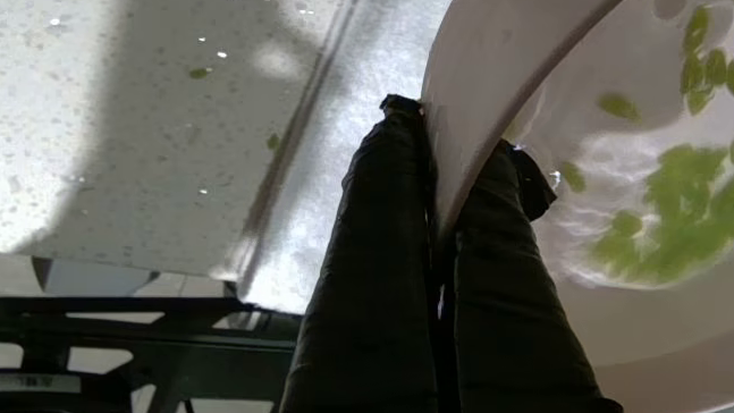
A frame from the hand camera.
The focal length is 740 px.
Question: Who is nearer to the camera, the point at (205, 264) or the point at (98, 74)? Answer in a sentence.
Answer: Checking the point at (205, 264) against the point at (98, 74), the one with less depth is the point at (98, 74).

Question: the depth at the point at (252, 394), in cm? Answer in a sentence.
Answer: Seen from the camera, the point at (252, 394) lies at a depth of 41.1 centimetres.

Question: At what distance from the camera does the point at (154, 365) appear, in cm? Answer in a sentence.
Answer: The distance between the camera and the point at (154, 365) comes out to 37.8 centimetres.

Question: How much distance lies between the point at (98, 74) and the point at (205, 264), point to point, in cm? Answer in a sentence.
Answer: Taking depth into account, the point at (98, 74) and the point at (205, 264) are 12.1 centimetres apart.

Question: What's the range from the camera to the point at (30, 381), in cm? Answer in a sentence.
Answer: From the viewpoint of this photo, the point at (30, 381) is 34.4 centimetres away.

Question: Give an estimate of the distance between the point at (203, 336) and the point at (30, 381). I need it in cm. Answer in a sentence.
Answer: The distance from the point at (203, 336) to the point at (30, 381) is 8.3 centimetres.

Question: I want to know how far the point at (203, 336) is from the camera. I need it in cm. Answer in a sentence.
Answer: In camera coordinates, the point at (203, 336) has a depth of 38.2 centimetres.

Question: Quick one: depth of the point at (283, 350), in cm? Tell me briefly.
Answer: The point at (283, 350) is at a depth of 40.1 centimetres.

